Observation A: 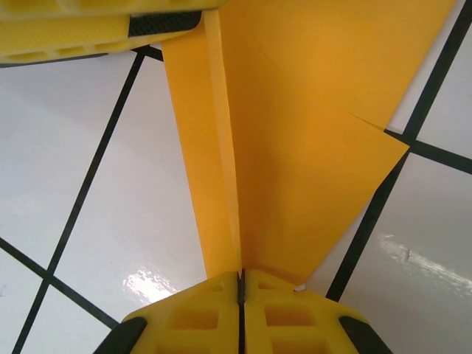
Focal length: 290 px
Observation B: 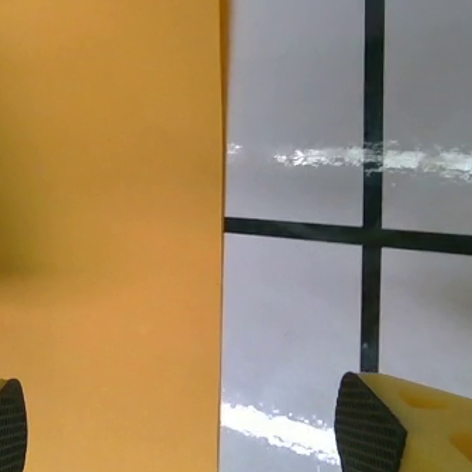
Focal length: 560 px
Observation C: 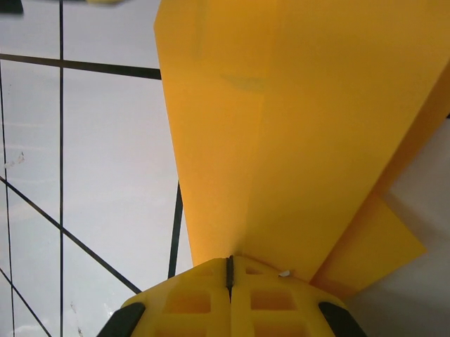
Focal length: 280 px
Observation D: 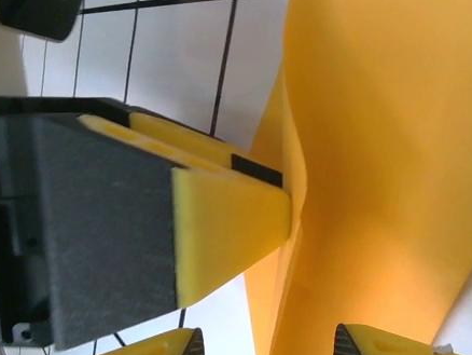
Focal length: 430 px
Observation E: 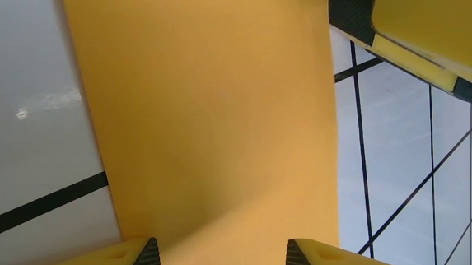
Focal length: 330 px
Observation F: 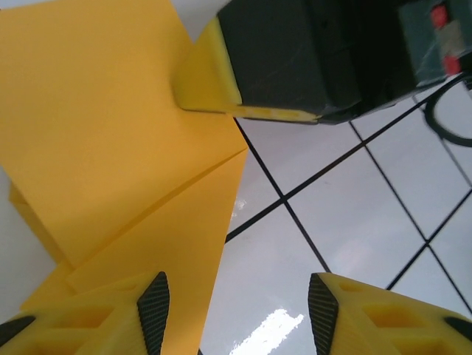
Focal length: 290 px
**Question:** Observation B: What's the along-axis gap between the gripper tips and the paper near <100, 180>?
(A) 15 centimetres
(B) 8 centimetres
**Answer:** (B) 8 centimetres

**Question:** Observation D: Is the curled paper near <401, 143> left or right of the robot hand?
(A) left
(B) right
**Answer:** (B) right

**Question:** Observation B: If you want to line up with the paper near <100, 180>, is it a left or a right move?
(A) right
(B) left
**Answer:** (B) left

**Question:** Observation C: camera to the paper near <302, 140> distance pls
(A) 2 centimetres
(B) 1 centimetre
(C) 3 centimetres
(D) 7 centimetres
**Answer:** (D) 7 centimetres

